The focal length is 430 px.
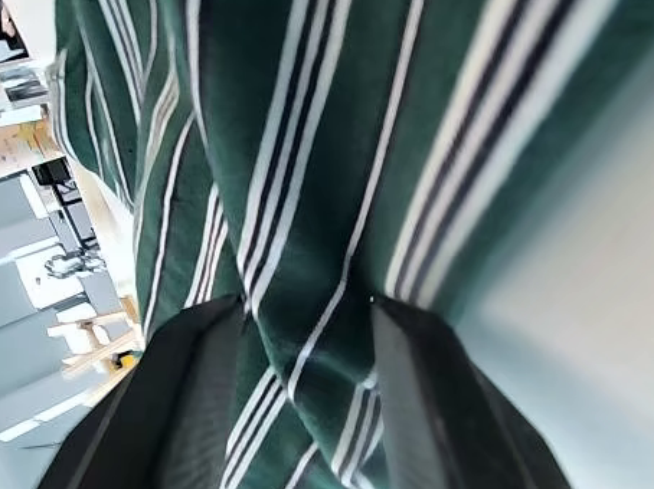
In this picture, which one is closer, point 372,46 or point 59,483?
point 59,483

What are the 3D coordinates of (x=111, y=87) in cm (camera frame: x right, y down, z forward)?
(-8.8, -6.4, 17.5)

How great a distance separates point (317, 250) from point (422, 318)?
0.03 meters

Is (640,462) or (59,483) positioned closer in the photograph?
(59,483)

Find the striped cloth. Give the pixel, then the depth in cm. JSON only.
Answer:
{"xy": [326, 104], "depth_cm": 8.3}

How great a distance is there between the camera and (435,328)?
8.0 cm

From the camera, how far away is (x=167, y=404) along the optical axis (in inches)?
2.40

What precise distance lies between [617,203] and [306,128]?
52 millimetres

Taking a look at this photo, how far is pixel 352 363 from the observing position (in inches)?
3.91

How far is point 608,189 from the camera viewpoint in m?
0.07

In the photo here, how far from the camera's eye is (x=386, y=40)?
0.07 m

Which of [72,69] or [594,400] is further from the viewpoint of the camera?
[72,69]

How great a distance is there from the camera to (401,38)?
71 mm

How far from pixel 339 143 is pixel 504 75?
0.03 meters

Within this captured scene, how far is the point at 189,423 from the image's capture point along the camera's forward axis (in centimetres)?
6.3

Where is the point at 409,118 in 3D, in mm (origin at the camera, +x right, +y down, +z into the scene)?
(14, -21, 75)

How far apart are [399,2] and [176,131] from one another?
80mm

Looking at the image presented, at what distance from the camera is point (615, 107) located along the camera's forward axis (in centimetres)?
5.8
